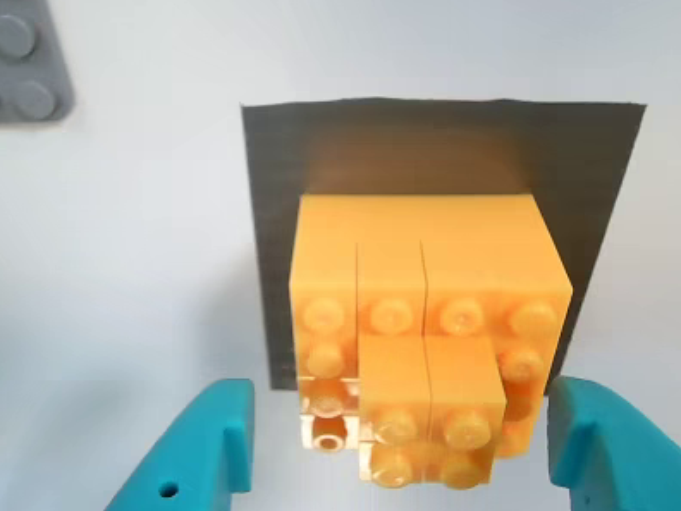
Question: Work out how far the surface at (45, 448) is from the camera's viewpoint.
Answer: About 11.8 centimetres

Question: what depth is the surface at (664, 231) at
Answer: About 8.6 centimetres

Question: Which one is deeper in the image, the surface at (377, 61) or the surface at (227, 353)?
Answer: The surface at (227, 353)

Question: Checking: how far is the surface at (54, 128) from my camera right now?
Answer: About 7.5 centimetres

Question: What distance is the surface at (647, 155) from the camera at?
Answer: About 7.8 centimetres

